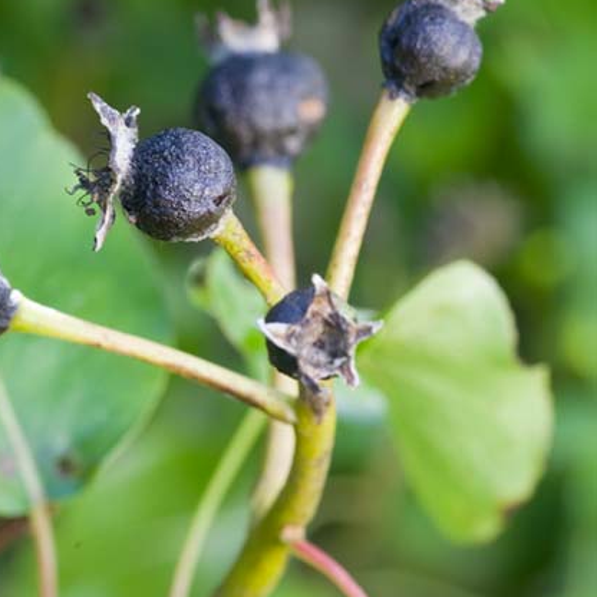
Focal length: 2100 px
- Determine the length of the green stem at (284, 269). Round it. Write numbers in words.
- Four centimetres.
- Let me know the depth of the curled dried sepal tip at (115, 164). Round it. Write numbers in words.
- Seventeen centimetres.
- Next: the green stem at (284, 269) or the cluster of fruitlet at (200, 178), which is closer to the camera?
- The cluster of fruitlet.
